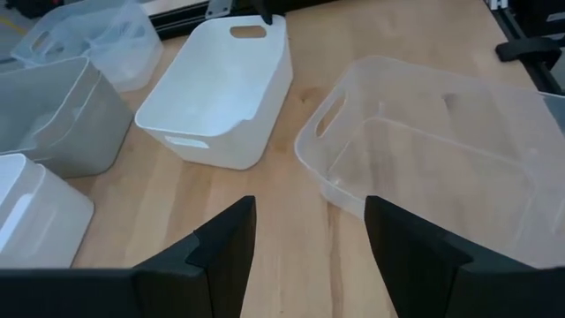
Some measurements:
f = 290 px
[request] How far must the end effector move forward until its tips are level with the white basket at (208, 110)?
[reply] approx. 328 millimetres
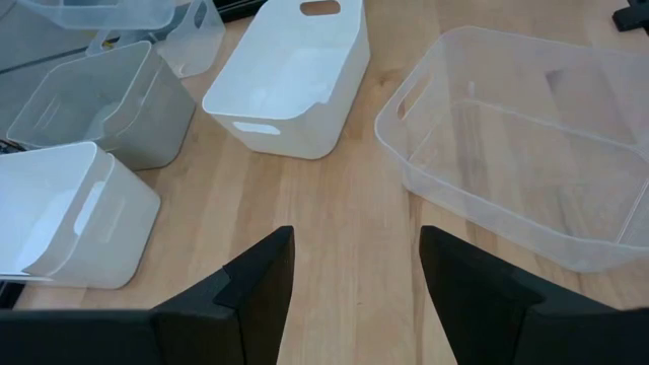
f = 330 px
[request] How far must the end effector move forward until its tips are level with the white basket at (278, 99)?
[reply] approx. 355 millimetres
